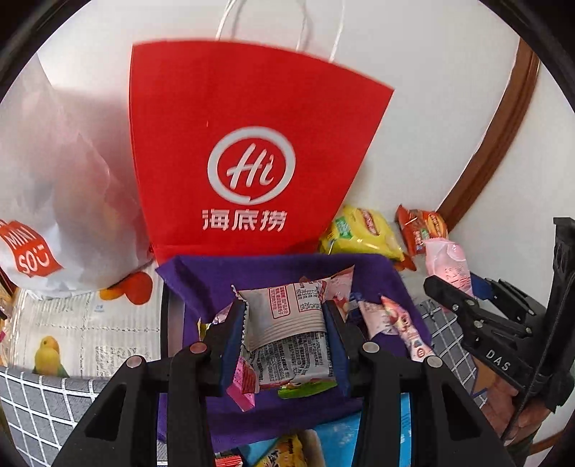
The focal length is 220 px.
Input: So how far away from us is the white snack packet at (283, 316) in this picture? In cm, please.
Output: 11.0 centimetres
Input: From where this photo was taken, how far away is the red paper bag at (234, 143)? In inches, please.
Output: 6.8 inches
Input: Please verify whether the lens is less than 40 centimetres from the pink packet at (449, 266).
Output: Yes
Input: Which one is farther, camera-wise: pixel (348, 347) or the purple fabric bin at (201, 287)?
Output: The purple fabric bin at (201, 287)
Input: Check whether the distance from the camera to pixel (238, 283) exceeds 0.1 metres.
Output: Yes
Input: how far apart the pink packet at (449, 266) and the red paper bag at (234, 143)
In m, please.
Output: 0.217 metres
